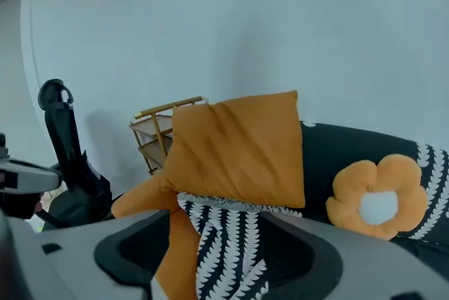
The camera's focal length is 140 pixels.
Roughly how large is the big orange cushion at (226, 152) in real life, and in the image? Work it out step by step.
Real span ≈ 46.5 cm
Edges: (168, 155), (301, 149)
Span in pixels = √((301 - 168)² + (155 - 149)²) = 133 px
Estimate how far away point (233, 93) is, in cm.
61.7
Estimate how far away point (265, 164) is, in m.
0.398
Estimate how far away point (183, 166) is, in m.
0.463
